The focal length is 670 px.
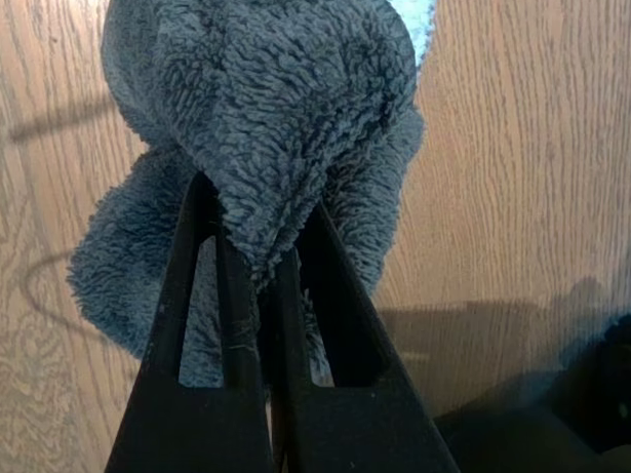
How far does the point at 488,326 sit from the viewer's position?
584mm

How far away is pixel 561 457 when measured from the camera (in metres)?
0.489

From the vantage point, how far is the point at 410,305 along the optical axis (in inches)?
22.24

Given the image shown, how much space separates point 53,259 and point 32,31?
0.176 meters

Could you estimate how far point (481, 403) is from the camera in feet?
2.033

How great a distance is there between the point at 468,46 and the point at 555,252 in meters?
0.183

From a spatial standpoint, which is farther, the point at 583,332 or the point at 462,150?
the point at 583,332

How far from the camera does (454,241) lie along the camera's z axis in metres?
0.545

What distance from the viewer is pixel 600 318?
59.5 centimetres

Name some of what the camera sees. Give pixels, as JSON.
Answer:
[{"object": "cloth", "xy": [251, 75]}]

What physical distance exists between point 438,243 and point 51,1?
335 millimetres

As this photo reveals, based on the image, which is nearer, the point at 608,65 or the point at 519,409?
the point at 608,65

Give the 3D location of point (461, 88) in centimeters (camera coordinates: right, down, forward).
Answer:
(9.9, -10.3, 49.0)

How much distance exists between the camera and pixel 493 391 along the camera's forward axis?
61.5cm

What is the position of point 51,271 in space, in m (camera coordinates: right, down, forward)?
(-0.209, 0.029, 0.507)

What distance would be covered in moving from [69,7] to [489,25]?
0.926 ft

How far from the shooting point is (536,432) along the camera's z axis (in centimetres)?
53.2

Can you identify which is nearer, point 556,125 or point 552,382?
point 556,125
